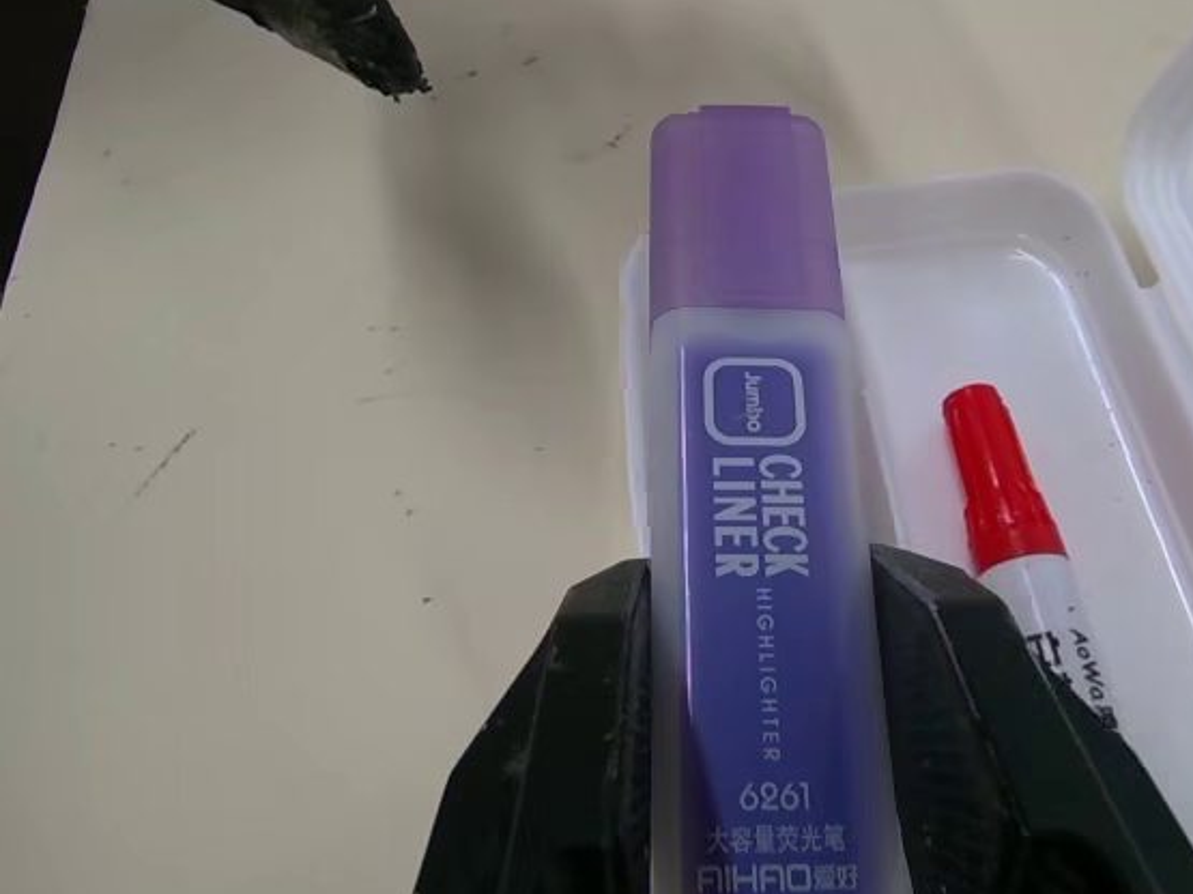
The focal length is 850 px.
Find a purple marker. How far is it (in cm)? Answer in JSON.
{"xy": [777, 824], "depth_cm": 8.0}
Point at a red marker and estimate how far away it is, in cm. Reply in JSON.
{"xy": [1015, 536], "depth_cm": 13.4}
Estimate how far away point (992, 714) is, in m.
0.065
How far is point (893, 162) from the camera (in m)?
0.193
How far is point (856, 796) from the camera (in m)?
0.082
